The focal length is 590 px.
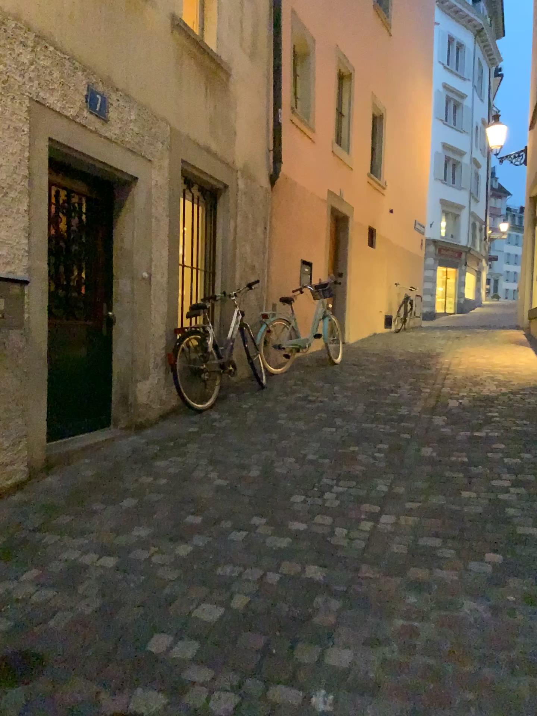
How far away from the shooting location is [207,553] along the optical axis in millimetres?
2555

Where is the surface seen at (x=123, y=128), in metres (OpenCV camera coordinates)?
(-1.03, -1.58, 4.23)

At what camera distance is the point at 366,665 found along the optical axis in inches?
72.1

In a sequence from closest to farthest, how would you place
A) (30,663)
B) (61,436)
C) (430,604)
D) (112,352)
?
1. (30,663)
2. (430,604)
3. (61,436)
4. (112,352)

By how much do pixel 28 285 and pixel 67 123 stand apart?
105 centimetres

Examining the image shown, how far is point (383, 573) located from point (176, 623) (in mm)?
844

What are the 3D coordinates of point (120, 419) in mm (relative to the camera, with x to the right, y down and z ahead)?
(-1126, 531, 4543)

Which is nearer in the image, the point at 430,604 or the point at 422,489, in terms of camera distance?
the point at 430,604

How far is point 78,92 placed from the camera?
3.72 meters

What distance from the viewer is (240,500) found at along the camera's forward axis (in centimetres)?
314

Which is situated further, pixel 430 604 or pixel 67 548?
pixel 67 548

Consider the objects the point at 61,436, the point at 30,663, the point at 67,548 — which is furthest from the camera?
the point at 61,436

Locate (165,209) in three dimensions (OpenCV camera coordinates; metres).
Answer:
(-0.82, -1.13, 4.78)

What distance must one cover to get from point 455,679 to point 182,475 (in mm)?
2071

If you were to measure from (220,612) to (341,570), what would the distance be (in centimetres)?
55

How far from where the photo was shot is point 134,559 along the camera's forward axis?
2508 mm

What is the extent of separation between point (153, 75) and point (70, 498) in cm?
326

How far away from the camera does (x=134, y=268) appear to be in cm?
457

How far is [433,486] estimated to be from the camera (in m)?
3.27

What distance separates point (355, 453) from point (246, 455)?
709 millimetres

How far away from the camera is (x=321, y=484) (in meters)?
3.36

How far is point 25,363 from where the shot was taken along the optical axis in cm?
338
